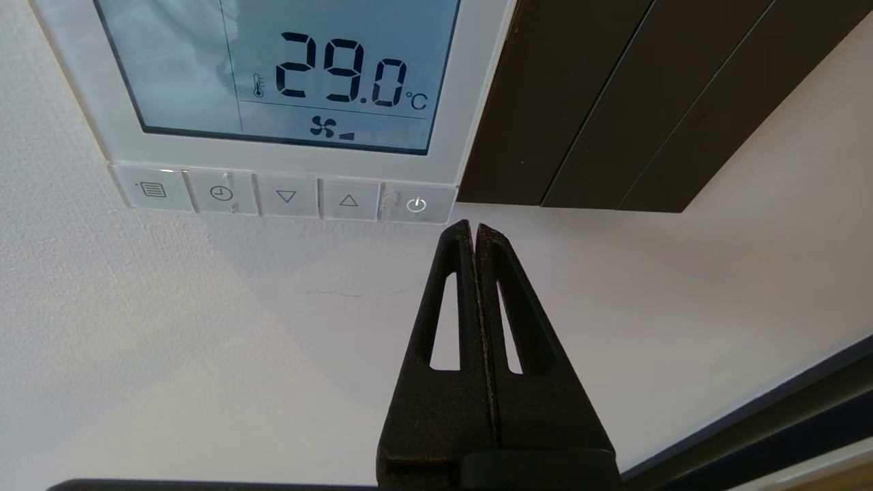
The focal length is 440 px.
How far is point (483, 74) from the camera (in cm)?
9.4
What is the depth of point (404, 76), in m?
0.093
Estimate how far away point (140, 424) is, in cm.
22.3
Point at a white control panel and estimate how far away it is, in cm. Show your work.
Pixel: (478, 89)
Edge pixels: (84, 112), (482, 112)
Span in the image = 482 - 84 = 398 px
True span ≈ 8.3 cm
Distance = focal length · true span / span in the image = 440 · 8.3 / 398 = 9.2 cm
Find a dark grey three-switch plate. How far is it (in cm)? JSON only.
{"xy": [613, 102], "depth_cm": 11.1}
